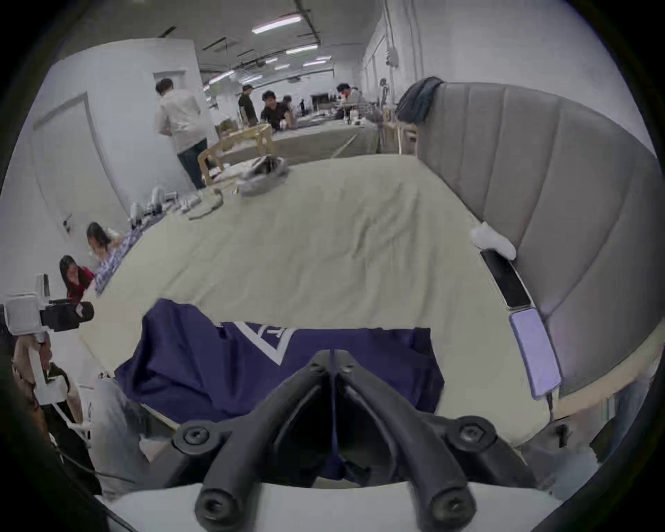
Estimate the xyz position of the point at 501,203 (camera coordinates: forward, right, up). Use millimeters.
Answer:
(330, 392, 147)

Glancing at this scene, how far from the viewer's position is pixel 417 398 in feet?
0.658

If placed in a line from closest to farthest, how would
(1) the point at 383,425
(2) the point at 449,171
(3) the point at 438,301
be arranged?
(1) the point at 383,425 < (3) the point at 438,301 < (2) the point at 449,171

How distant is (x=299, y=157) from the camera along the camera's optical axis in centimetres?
187.0

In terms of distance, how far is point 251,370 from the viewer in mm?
247

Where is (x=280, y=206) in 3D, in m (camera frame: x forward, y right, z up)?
(0.621, -0.174, 0.199)

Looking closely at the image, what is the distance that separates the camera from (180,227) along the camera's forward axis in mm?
693

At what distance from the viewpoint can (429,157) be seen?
704 millimetres

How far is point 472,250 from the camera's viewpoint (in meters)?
0.376

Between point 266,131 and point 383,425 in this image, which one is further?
point 266,131

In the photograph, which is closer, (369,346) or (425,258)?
(369,346)

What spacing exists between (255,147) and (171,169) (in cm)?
154.8

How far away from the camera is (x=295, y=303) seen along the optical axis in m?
0.352

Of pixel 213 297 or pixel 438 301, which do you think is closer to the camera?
pixel 438 301

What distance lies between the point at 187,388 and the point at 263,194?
27.71 inches

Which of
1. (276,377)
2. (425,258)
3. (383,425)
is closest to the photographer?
(383,425)

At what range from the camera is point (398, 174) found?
700 mm

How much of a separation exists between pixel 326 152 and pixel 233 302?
1.942 metres

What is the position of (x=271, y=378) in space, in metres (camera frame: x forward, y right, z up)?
(0.238, -0.086, -0.155)

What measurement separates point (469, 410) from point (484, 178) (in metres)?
0.511

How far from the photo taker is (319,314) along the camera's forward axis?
332 mm

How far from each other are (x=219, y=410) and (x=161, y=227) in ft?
3.389

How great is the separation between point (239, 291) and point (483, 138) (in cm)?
69.2
